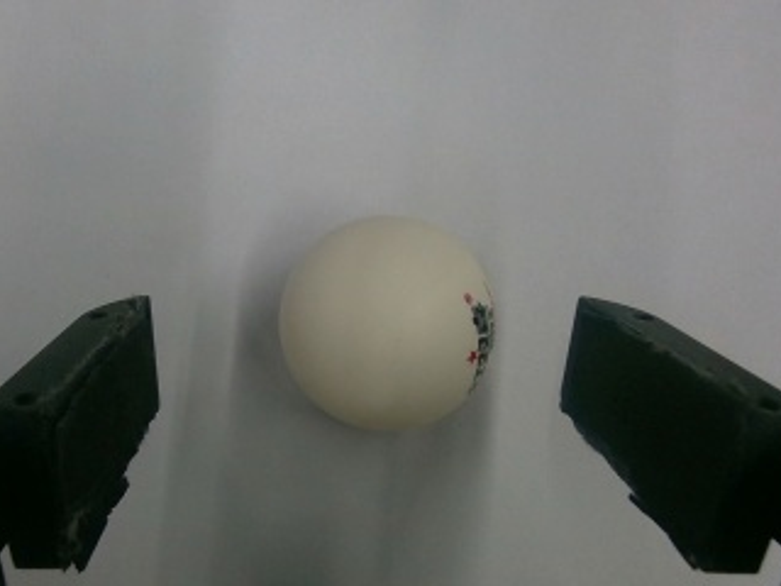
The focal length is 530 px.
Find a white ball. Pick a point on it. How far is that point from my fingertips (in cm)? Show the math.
Where the fingertips would meet: at (360, 328), depth ≈ 11.4 cm
White ball: at (389, 308), depth ≈ 8.5 cm
Ahead = object depth - fingertip depth = 8.5 - 11.4 = -2.9 cm
Right of the fingertips ≈ 0.2 cm
Down from the fingertips ≈ -0.5 cm
Straight-line distance = √(ahead² + right² + down²) = √((-2.9)² + 0.2² + (-0.5)²) = 2.9 cm
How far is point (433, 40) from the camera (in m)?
0.129
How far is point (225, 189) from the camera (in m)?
0.125
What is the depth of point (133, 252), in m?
0.124
